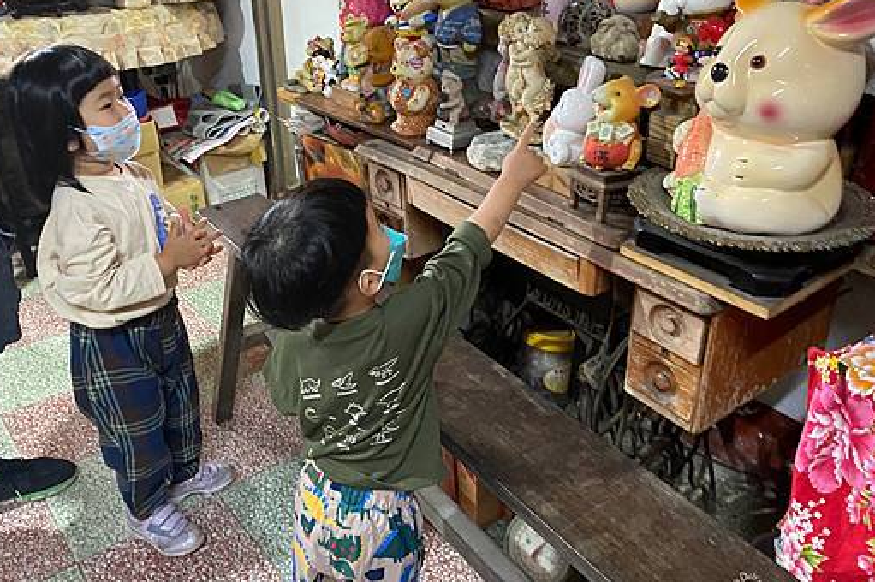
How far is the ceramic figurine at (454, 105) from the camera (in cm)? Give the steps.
Edges: (458, 76), (440, 148)
Actual span ≈ 16.3 cm
Span in the image = √((458 − 440)² + (148 − 76)²) = 74 px
Focal length ≈ 810 px
Distance from the camera = focal length × actual span / span in the image = 810 × 16.3 / 74 = 178.4 cm
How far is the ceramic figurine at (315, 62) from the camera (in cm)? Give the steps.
Edges: (316, 35), (316, 93)
Actual span ≈ 16.0 cm
Span in the image = 93 − 35 = 58 px
Distance from the camera = focal length × actual span / span in the image = 810 × 16.0 / 58 = 223.4 cm
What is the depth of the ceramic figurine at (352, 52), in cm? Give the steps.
Edges: (354, 15), (353, 91)
Actual span ≈ 19.0 cm
Span in the image = √((354 − 353)² + (91 − 15)²) = 76 px
Distance from the camera = focal length × actual span / span in the image = 810 × 19.0 / 76 = 202.5 cm
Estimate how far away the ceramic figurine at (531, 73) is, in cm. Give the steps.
Edges: (519, 12), (519, 134)
Actual span ≈ 24.7 cm
Span in the image = 134 − 12 = 122 px
Distance from the camera = focal length × actual span / span in the image = 810 × 24.7 / 122 = 164.0 cm
